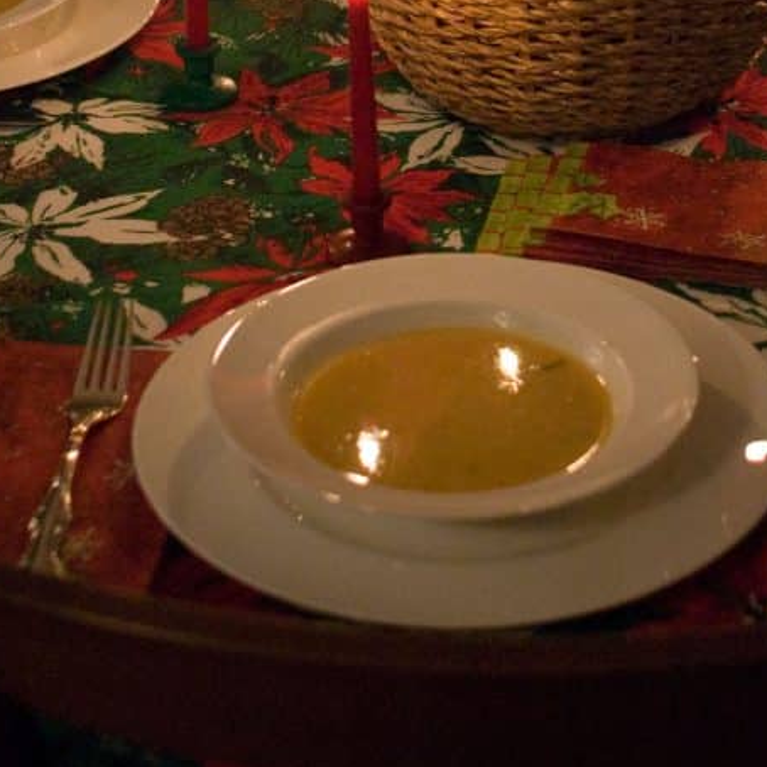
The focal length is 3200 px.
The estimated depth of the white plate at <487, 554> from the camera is 4 ft.
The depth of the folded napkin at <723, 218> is 5 ft.
